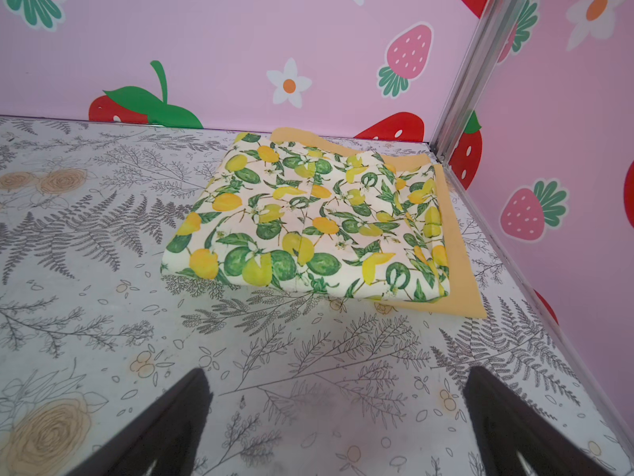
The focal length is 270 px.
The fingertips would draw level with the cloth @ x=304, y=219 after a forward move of 5.8 in.
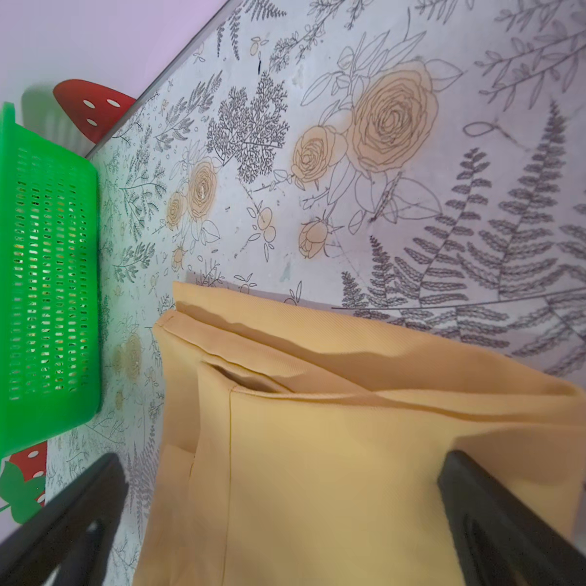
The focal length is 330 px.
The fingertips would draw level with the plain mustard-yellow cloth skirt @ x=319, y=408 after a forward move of 1.5 in.
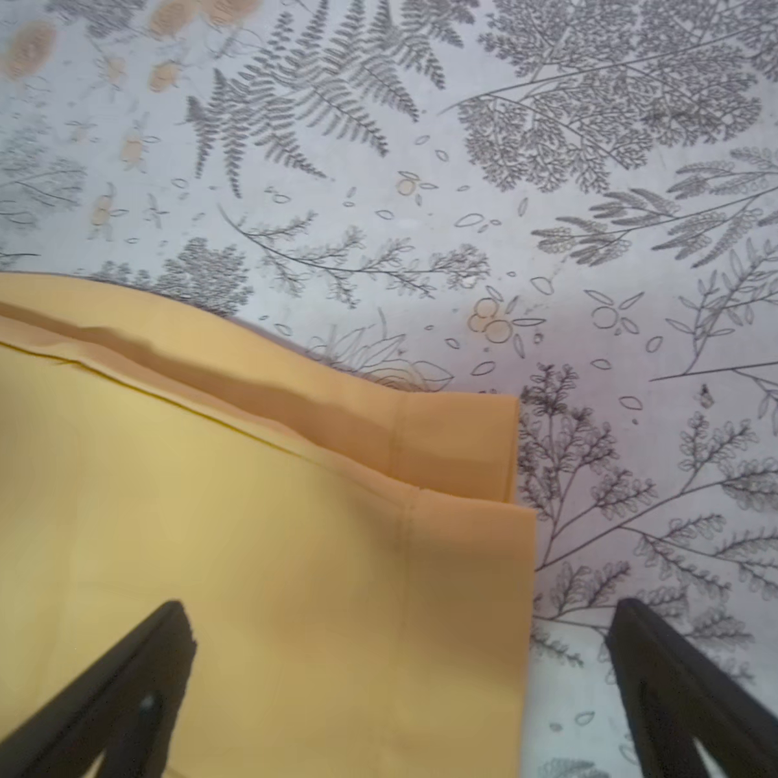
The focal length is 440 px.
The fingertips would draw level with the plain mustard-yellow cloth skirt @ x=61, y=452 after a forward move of 3.4 in.
